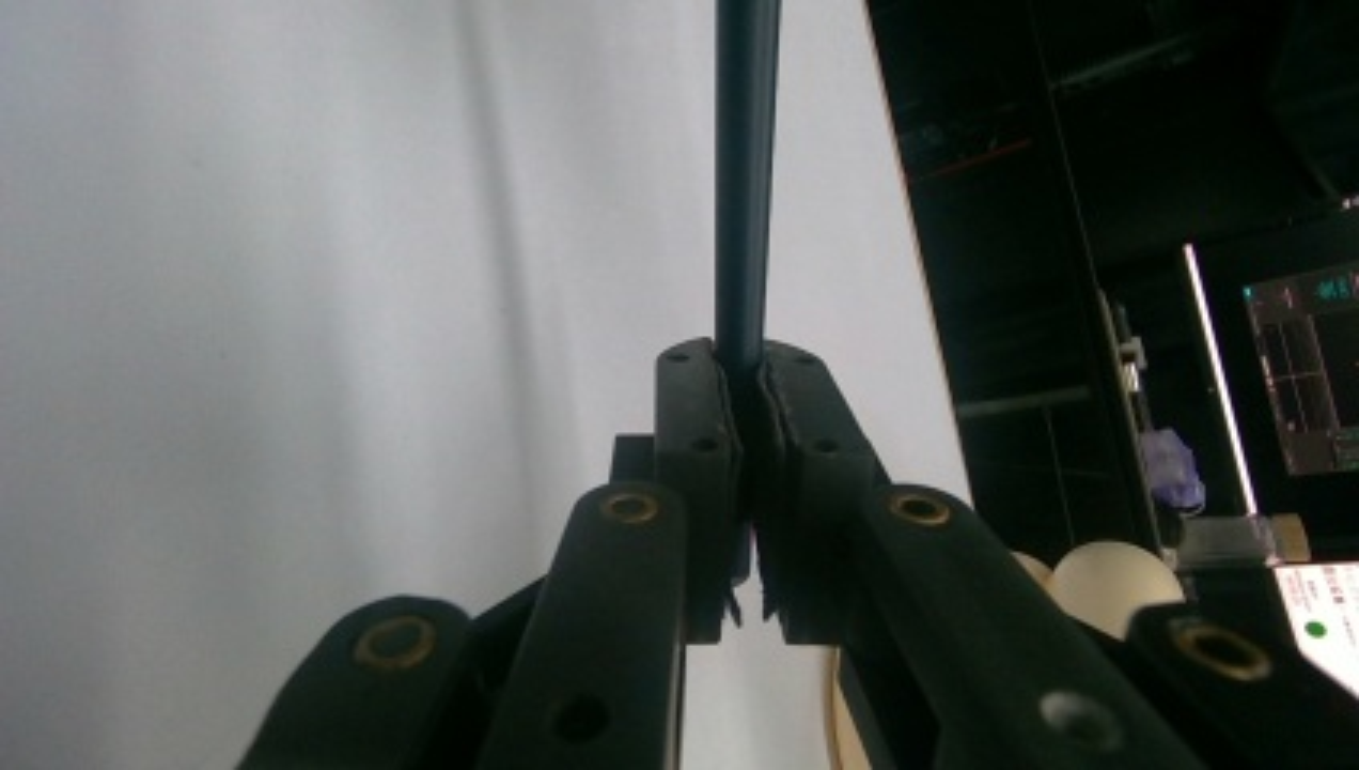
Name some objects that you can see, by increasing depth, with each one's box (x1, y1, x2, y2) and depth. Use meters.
1. white round object: [1048, 542, 1183, 638]; 0.191 m
2. computer monitor: [1186, 212, 1359, 558]; 1.306 m

